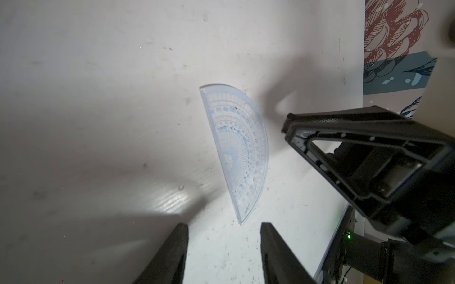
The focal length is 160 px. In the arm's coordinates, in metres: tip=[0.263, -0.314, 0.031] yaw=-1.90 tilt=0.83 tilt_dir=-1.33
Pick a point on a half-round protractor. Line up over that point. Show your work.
Half-round protractor: pixel (236, 121)
Where the gripper would land: (205, 216)
Error right in the picture: about 0.028 m
Error up in the picture: about 0.061 m
Picture right, in the arm's axes = (cos(yaw), sin(yaw)) = (cos(-1.90), sin(-1.90)) = (-0.323, -0.946)
Picture up, in the arm's axes = (-sin(yaw), cos(yaw)) = (0.946, -0.323)
Move = error right * picture right + error up * picture up = 0.028 * (-0.323, -0.946) + 0.061 * (0.946, -0.323) = (0.049, -0.046) m
New position = tip + move = (0.263, -0.314) + (0.049, -0.046) = (0.312, -0.360) m
Length of the move = sqrt(0.049^2 + (-0.046)^2) = 0.067 m
Lined up already (within 0.02 m)? 0.067 >= 0.02, so no
